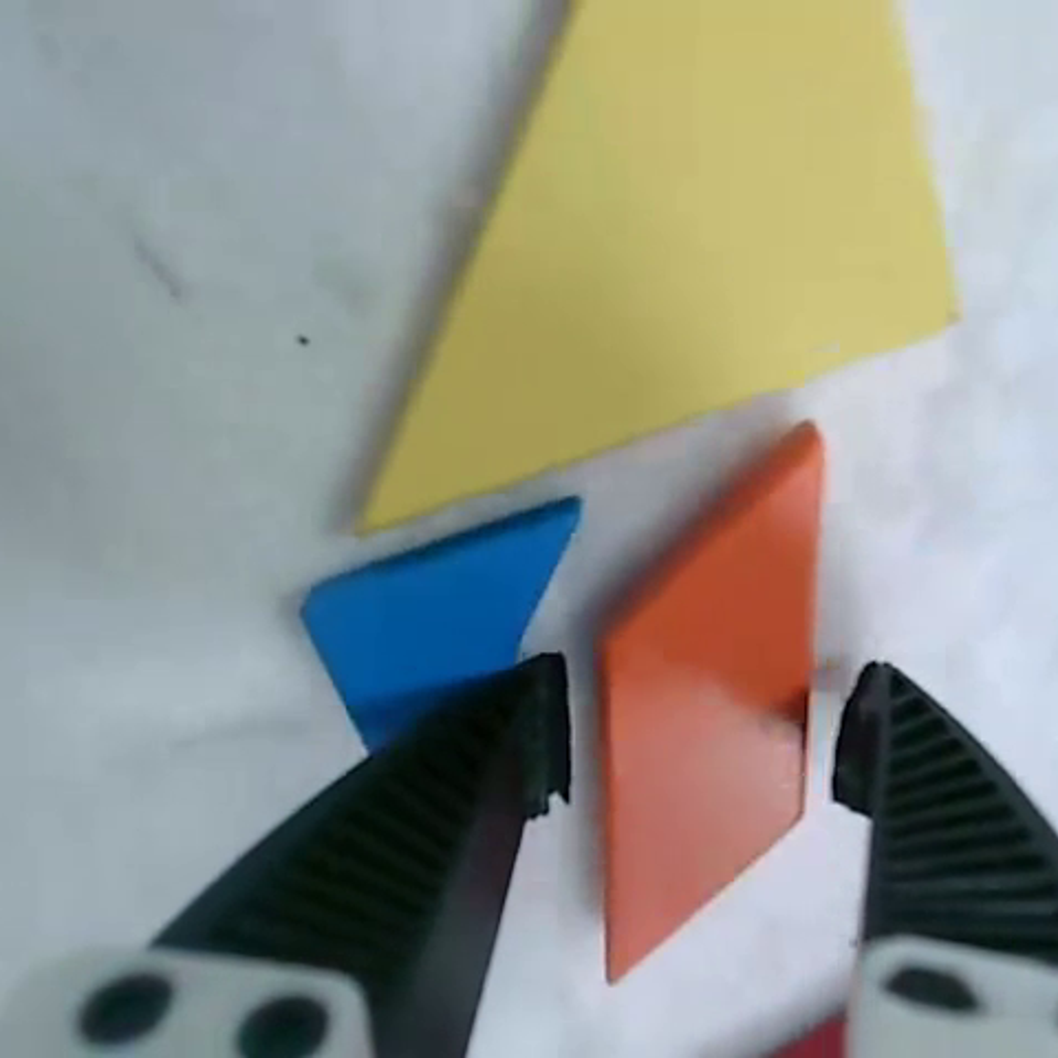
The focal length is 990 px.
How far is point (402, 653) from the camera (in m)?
0.11
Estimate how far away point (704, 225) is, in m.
0.10
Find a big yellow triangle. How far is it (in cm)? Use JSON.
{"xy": [704, 232], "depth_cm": 9.6}
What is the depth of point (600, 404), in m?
0.10
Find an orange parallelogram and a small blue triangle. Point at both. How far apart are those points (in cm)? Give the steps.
Orange parallelogram: pixel (724, 629), depth ≈ 11.0 cm
Small blue triangle: pixel (441, 616), depth ≈ 11.2 cm
Offset in the image plane ≈ 3.2 cm
Depth offset = 11.2 − 11.0 = 0.2 cm
Straight-line distance = √(offset in the image plane² + depth offset²) = √(3.2² + 0.2²) = 3.2 cm
